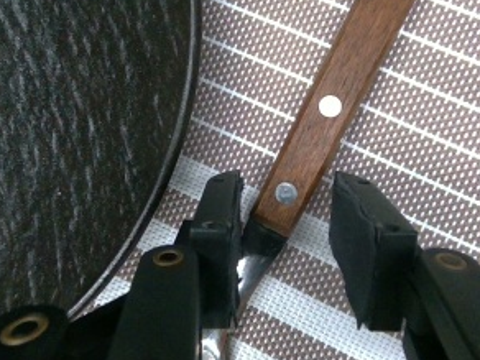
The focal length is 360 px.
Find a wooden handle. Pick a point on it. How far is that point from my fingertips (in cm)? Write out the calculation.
Where the fingertips would meet: pixel (279, 193), depth ≈ 11.2 cm
Wooden handle: pixel (331, 83), depth ≈ 9.0 cm
Forward = object depth - fingertip depth = 9.0 - 11.2 = -2.2 cm
Right of the fingertips ≈ 1.1 cm
Down from the fingertips ≈ -2.9 cm
Total distance = √(forward² + right² + down²) = √((-2.2)² + 1.1² + (-2.9)²) = 3.8 cm
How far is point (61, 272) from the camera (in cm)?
10.4
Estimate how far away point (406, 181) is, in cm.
11.3
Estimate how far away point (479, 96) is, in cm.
11.1
